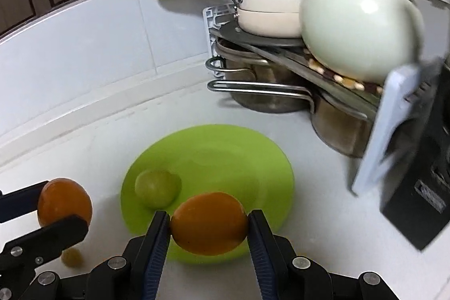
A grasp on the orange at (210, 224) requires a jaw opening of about 1.4 inches.
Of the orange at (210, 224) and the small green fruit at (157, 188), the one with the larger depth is the small green fruit.
